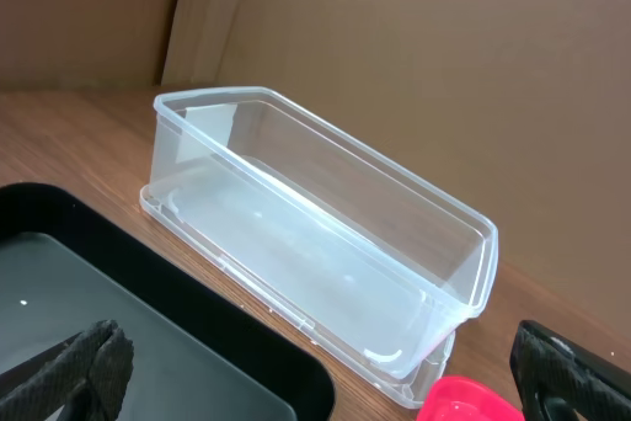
In the pointing direction, the distance still to close between the jaws and the black tray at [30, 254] is 0.167 metres.
The horizontal offset in the image from the tool tip to the black tray is 0.209 metres to the left.
